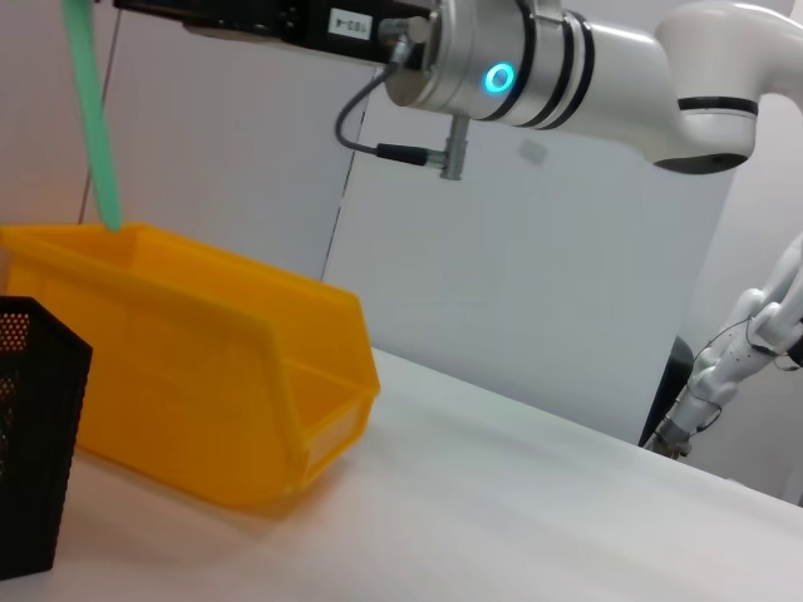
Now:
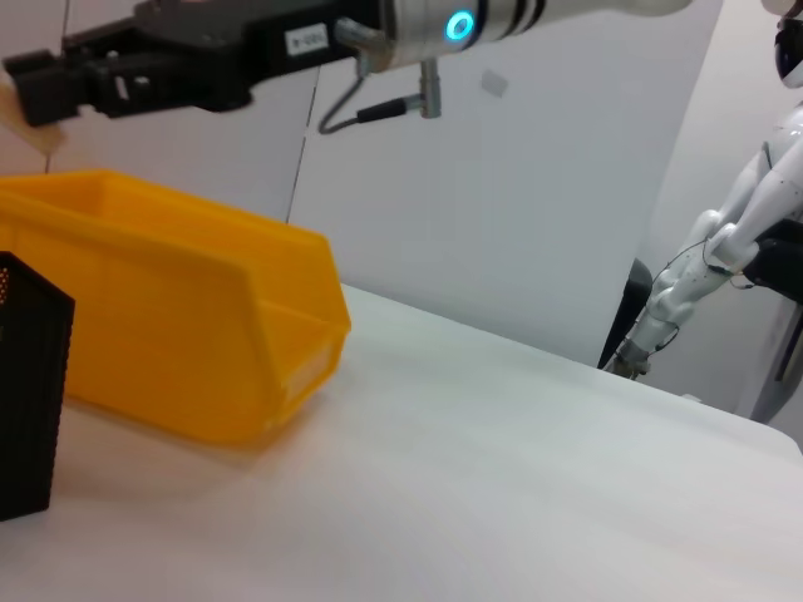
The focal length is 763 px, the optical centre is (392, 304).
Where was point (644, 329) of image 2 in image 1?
[684, 408]
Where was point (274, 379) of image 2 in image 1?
[296, 440]
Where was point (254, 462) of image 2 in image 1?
[271, 529]
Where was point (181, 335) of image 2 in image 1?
[203, 391]
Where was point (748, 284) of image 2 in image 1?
[793, 365]
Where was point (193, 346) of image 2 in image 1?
[215, 403]
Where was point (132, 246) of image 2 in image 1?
[159, 298]
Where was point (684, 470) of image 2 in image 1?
[732, 560]
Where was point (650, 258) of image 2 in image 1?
[691, 337]
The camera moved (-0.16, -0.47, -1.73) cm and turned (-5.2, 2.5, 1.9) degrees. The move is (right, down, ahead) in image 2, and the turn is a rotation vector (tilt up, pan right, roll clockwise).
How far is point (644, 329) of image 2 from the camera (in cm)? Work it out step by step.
Same point in image 1: (684, 408)
Lens distortion: small
With the camera's turn undone = (684, 408) rotated by (5.2, -2.5, -1.9) degrees = (646, 328)
Disparity in x = 646 - 644 = 2 px, too small to triangulate
Estimated depth ~ 201.0 cm
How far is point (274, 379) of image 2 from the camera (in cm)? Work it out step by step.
Same point in image 1: (296, 440)
Lens distortion: small
With the camera's turn undone = (296, 440) rotated by (5.2, -2.5, -1.9) degrees = (267, 374)
Disparity in x = 267 - 274 = -7 px, too small to triangulate
Estimated depth ~ 43.9 cm
